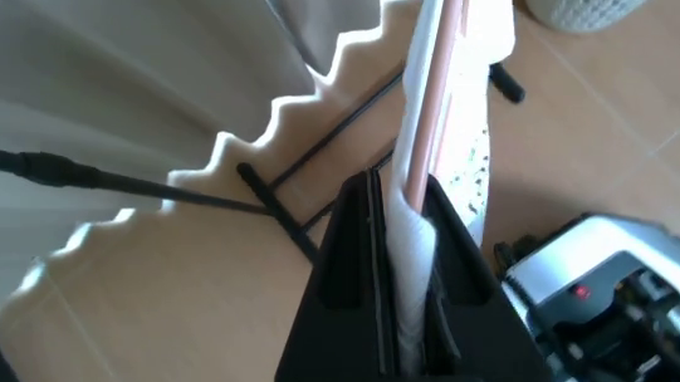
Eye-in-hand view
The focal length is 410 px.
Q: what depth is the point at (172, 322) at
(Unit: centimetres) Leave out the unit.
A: 129.6
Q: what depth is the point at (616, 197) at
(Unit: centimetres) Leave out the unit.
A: 109.8
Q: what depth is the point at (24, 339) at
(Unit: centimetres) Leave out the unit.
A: 139.6
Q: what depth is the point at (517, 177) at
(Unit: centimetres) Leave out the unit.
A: 115.0
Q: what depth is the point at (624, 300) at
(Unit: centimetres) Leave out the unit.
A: 90.8
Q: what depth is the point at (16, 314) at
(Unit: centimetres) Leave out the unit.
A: 141.2
